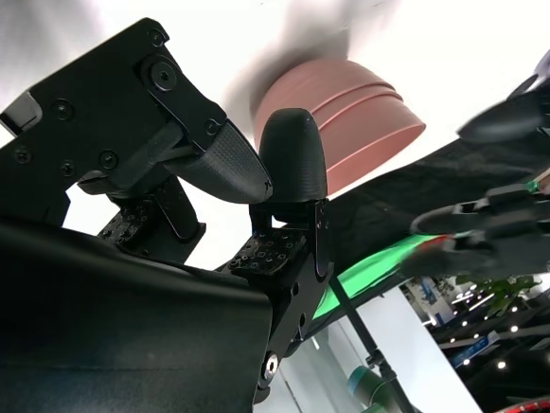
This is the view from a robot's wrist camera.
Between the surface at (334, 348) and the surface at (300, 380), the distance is 21.1 cm.
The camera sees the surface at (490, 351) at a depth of 499.6 cm.
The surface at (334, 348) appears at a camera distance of 173.4 cm.
